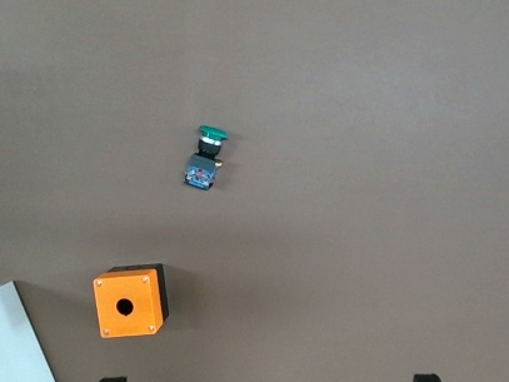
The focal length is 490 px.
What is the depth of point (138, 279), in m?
0.604
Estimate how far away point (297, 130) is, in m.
0.643
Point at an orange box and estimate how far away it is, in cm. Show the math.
Location: (129, 292)
Edges: (97, 305), (165, 297)
Size in pixels = √((165 - 97)² + (305 - 297)²) = 68 px
Real size ≈ 8.4 cm
Distance = focal length · real size / size in pixels = 490 · 8.4 / 68 = 60.5 cm
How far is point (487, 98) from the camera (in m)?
0.638
